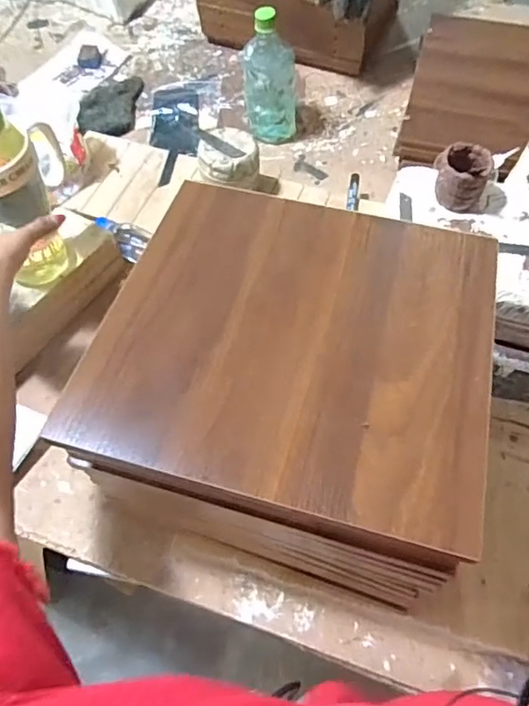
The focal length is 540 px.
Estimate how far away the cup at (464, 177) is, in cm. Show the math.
Edges: (461, 141), (461, 213)
Physical size ≈ 9.4 cm
Size in the image = 213 - 141 = 72 px
Depth = focal length * physical size / size in the image = 540 * 9.4 / 72 = 70.5 cm
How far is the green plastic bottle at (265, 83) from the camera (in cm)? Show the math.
Edges: (263, 6), (275, 144)
Physical size ≈ 22.3 cm
Size in the image = sqrt((275 - 263)^2 + (144 - 6)^2) = 139 px
Depth = focal length * physical size / size in the image = 540 * 22.3 / 139 = 86.6 cm
